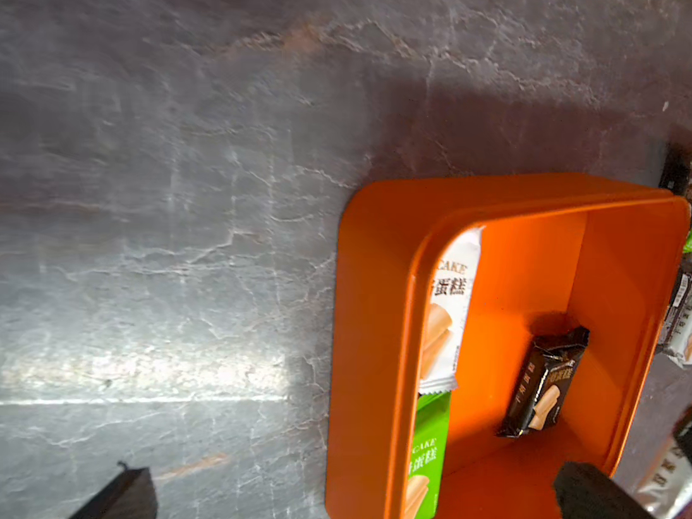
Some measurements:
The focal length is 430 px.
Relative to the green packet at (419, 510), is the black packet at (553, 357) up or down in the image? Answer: up
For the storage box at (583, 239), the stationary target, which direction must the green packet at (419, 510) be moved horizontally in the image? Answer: right
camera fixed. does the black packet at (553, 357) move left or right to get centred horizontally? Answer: left
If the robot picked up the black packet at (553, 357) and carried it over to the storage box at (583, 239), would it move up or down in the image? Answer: up
